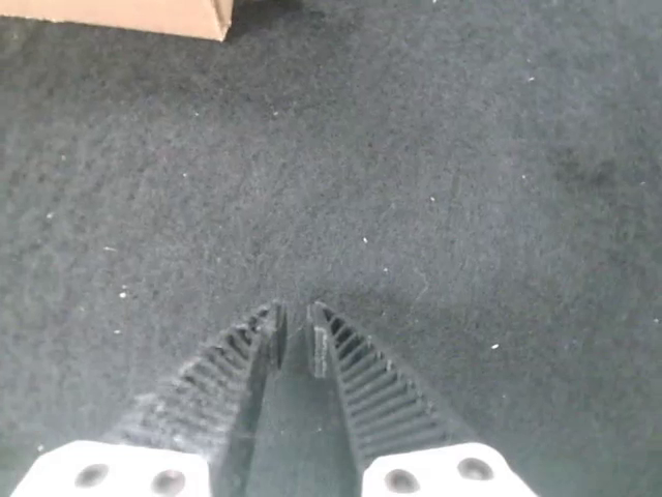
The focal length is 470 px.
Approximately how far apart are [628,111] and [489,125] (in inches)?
1.82

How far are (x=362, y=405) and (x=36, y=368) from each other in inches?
4.26

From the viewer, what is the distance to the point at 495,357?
0.481 feet

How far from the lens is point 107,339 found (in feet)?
0.47

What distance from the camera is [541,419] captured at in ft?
0.47

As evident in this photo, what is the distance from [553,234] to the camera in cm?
15.1

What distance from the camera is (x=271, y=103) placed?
15.5cm

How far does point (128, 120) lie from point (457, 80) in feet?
0.36

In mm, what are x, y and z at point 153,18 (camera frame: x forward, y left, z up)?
(149, 53, 71)

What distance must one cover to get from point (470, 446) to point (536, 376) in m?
0.08

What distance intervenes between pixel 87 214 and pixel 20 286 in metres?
0.03

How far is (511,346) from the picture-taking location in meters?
0.15

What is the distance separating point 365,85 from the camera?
15.6 cm

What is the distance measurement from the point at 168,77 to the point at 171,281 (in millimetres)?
67

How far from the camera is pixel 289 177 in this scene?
15.2cm

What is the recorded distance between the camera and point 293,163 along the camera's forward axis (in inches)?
6.01

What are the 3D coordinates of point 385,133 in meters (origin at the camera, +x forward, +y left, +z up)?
(0.154, -0.020, 0.036)

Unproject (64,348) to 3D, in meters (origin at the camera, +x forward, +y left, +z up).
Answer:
(0.144, 0.079, -0.032)
